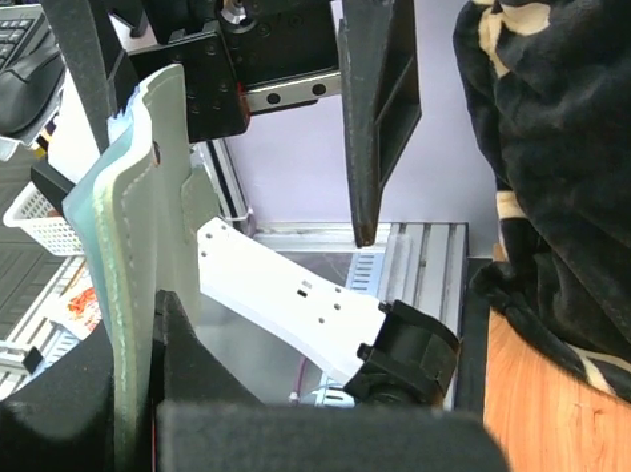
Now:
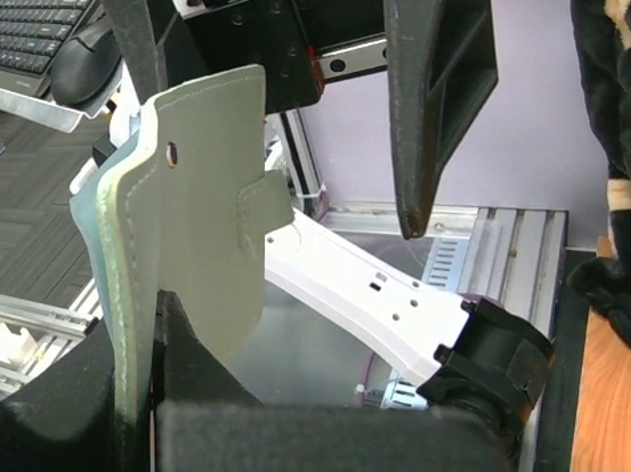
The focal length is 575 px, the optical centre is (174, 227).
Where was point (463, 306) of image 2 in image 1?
[381, 307]
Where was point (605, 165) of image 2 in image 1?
[492, 179]
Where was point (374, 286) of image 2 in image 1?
[301, 293]
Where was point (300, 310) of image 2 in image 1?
[236, 326]
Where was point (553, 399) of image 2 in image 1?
[464, 391]
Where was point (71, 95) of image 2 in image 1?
[6, 124]
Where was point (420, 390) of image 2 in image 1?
[346, 388]
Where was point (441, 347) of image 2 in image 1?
[363, 346]
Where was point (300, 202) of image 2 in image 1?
[230, 224]
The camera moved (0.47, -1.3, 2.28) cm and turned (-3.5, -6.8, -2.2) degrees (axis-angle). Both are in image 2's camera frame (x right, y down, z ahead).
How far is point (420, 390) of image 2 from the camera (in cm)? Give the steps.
Match in image 1: (346, 388)
Lens distortion: small
Corrected for the turn = (346, 388) rotated by (3.5, 6.8, 2.2) degrees = (414, 365)
Disparity in y = 365 - 390 = -25 px
Pixels from centre = 365 - 227 = 138 px
Depth = (focal length * move down - pixels from centre * move ahead) / disparity = (575 * (-1.3) - 138 * 2.28) / (-25) = (-747.5 - 314.64) / (-25) = -1062.14 / (-25) = 42.5 cm
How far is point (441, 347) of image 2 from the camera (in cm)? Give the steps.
Match in image 1: (363, 346)
Lens distortion: small
Corrected for the turn = (363, 346) rotated by (3.5, 6.8, 2.2) degrees = (435, 323)
Disparity in y = 323 - 347 = -24 px
Pixels from centre = 323 - 227 = 96 px
Depth = (focal length * move down - pixels from centre * move ahead) / disparity = (575 * (-1.3) - 96 * 2.28) / (-24) = (-747.5 - 218.88) / (-24) = -966.38 / (-24) = 40.3 cm
